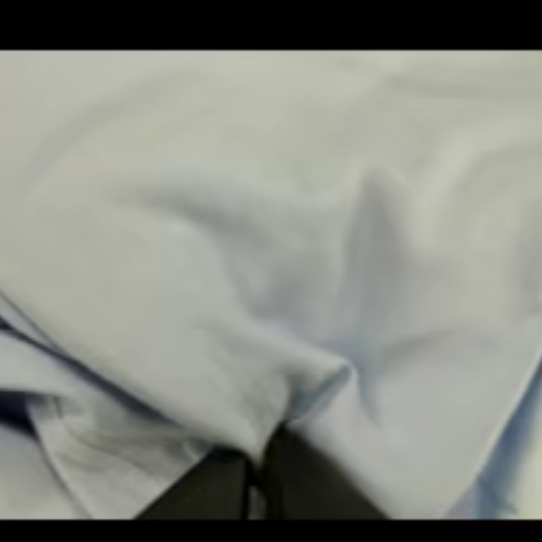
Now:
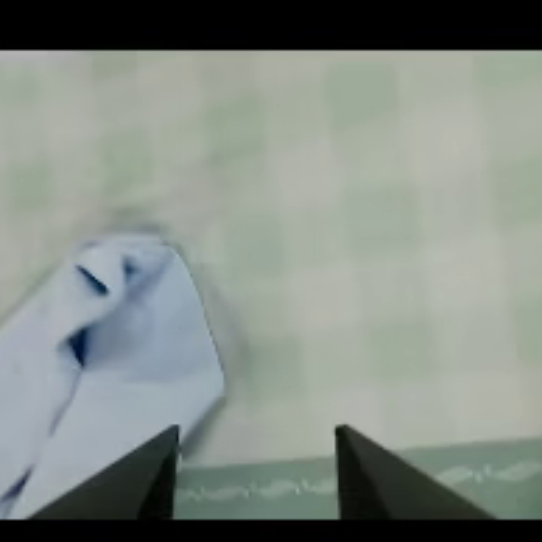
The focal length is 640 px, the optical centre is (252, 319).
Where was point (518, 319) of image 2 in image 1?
out of view
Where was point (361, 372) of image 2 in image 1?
out of view
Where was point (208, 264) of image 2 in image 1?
out of view
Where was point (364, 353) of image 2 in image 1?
out of view
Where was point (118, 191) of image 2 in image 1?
out of view
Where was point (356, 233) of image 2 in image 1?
out of view
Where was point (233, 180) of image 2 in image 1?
out of view
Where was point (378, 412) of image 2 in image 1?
out of view
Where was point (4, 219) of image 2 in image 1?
out of view
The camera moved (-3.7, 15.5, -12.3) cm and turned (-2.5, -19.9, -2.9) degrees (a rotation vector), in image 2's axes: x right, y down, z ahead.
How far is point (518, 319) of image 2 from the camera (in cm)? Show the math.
Same point in image 1: out of view, so can't triangulate
Depth by eye ≈ 34.8 cm
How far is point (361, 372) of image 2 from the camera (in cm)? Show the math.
Same point in image 1: out of view, so can't triangulate
Depth by eye ≈ 38.2 cm
